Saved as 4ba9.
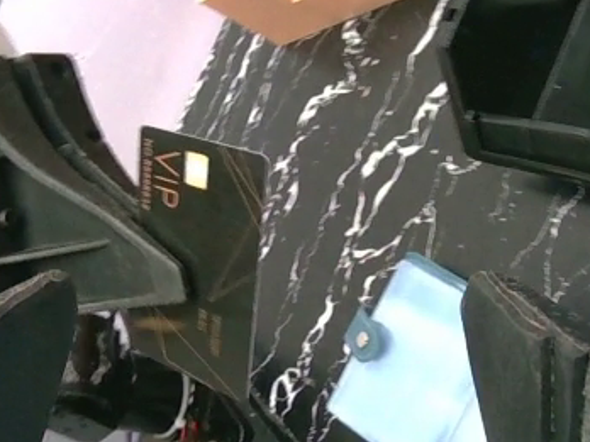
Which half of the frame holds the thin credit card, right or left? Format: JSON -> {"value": "left"}
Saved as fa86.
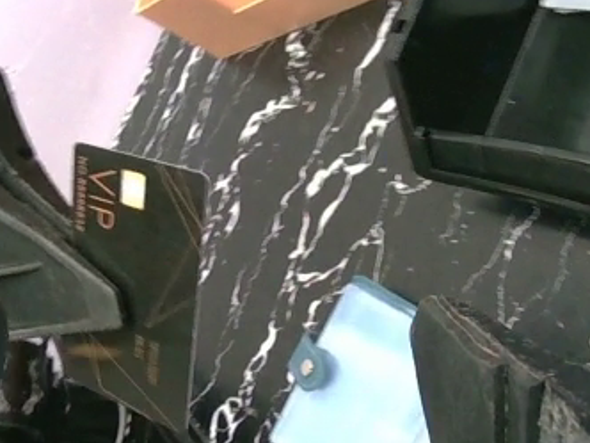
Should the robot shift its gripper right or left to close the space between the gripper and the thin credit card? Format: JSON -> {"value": "left"}
